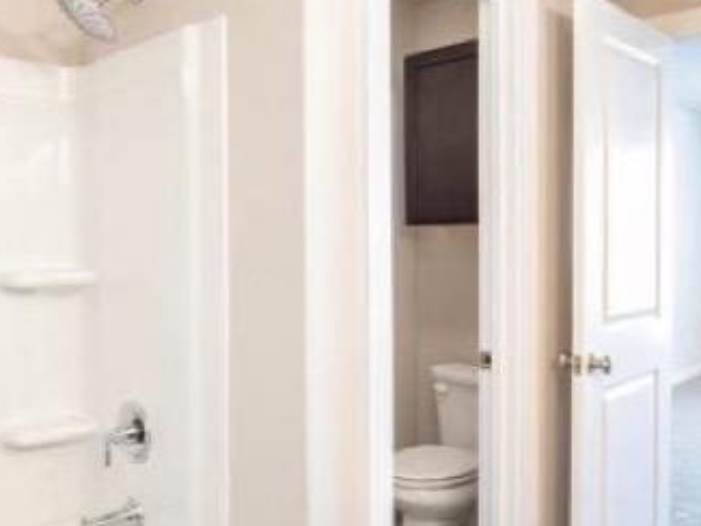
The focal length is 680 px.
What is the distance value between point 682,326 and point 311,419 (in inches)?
229

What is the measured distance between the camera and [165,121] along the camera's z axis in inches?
67.9

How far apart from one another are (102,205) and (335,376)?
0.94 meters

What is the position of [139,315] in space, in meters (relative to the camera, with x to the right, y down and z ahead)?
(-0.59, 0.15, 1.85)

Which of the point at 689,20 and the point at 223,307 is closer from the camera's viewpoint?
the point at 223,307

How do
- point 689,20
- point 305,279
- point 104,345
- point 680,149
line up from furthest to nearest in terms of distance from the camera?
point 680,149, point 689,20, point 104,345, point 305,279

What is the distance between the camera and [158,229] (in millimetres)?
1767

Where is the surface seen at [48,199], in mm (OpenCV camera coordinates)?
(-905, -191, 1967)

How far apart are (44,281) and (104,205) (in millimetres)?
277

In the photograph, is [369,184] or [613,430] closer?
[369,184]

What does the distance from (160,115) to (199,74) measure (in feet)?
0.60

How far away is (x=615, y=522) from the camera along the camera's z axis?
2.31m

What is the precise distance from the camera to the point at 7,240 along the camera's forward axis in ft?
6.21

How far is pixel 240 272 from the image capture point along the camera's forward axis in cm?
158

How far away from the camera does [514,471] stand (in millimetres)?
2087

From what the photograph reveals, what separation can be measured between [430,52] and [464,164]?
50 cm

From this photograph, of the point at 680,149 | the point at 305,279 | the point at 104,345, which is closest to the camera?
the point at 305,279

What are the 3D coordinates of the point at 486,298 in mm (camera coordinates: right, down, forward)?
(402, 105, 2115)

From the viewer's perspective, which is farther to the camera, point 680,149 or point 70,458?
point 680,149

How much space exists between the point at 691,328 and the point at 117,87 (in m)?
6.09

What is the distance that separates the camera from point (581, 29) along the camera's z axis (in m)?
2.06

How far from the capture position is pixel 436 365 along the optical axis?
3.14m

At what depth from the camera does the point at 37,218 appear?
1947mm
